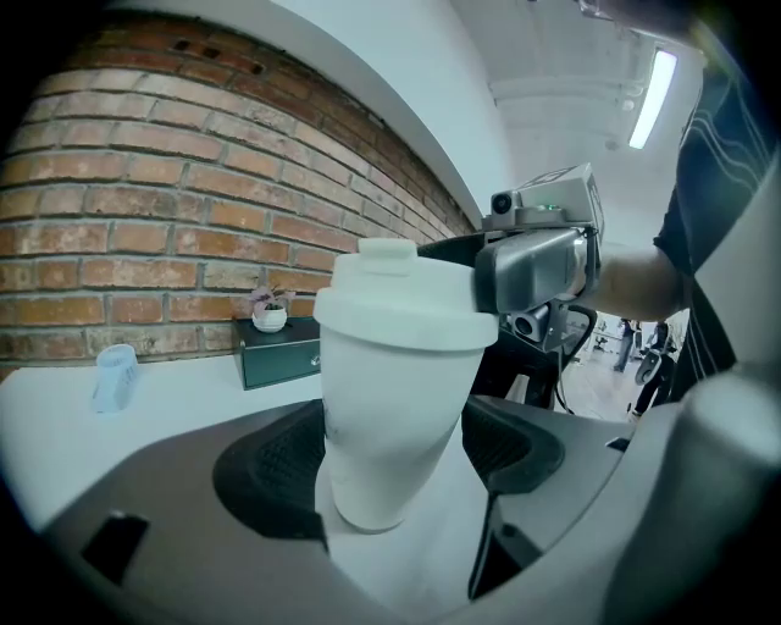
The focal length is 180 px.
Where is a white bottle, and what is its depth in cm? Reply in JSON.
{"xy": [405, 335], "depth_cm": 5.1}
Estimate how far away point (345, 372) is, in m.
0.06
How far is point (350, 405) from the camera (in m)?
0.06
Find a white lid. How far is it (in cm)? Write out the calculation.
Pixel: (388, 296)
Endpoints: (401, 346), (418, 257)
Apparent span = √((418 − 401)² + (346 − 257)²) = 91 px
True span ≈ 2.6 cm
Distance = focal length × true span / apparent span = 180 × 2.6 / 91 = 5.1 cm
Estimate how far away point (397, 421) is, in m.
0.06
